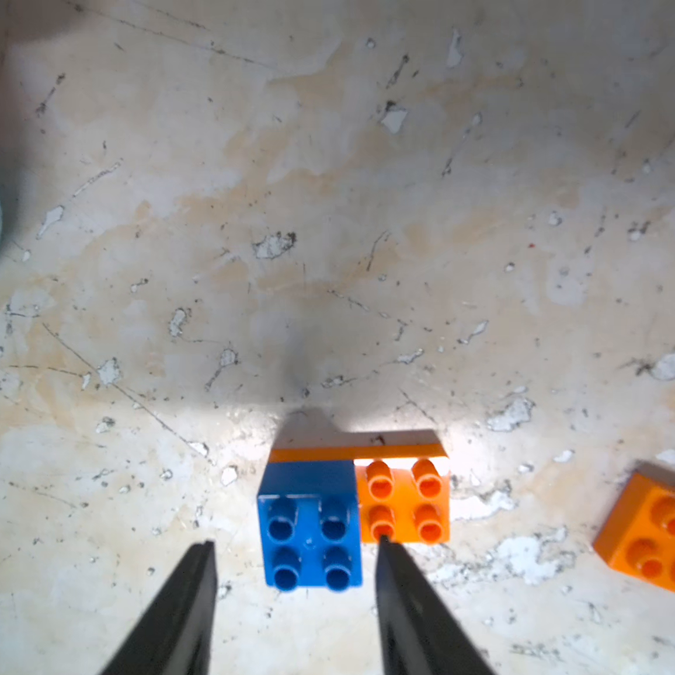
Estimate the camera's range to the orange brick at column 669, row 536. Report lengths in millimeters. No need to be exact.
128 mm
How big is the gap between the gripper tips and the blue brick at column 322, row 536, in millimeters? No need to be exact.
18 mm
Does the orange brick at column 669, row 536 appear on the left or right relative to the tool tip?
right
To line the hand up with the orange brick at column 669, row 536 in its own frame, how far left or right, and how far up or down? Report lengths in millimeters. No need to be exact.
right by 125 mm, down by 22 mm
